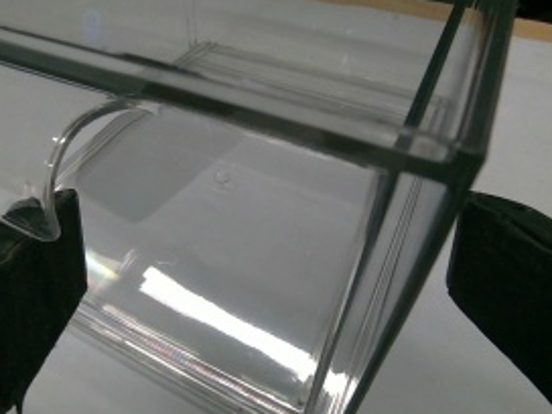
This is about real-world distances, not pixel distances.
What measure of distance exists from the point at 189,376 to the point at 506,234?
10.1cm

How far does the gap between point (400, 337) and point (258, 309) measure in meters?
0.048

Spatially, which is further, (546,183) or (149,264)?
(546,183)

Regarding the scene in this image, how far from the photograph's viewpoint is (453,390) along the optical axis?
141 mm

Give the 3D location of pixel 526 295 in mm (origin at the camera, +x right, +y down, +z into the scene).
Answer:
(43, 15, 81)

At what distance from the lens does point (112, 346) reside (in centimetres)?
14.4

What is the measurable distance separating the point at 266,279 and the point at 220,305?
0.067ft

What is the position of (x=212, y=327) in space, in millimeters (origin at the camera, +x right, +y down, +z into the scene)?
(-22, 42, 152)

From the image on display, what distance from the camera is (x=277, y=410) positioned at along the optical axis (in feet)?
0.440

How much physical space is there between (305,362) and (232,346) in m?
0.024

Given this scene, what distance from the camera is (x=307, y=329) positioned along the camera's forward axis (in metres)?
0.154

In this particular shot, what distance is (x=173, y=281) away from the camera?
6.46 inches

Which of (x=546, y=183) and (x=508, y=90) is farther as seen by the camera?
(x=508, y=90)

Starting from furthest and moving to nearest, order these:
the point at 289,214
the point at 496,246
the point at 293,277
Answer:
the point at 289,214 > the point at 293,277 > the point at 496,246

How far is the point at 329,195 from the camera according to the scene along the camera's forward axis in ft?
0.642

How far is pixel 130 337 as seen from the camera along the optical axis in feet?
0.482

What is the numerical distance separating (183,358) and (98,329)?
32 millimetres

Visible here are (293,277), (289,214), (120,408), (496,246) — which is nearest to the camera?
(496,246)

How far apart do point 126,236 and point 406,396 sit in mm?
117

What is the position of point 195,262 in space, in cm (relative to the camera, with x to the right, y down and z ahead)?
(-3.2, 2.2, 17.0)

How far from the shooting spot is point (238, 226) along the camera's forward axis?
183 millimetres

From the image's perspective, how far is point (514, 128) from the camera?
0.760 feet

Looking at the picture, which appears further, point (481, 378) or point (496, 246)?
point (481, 378)
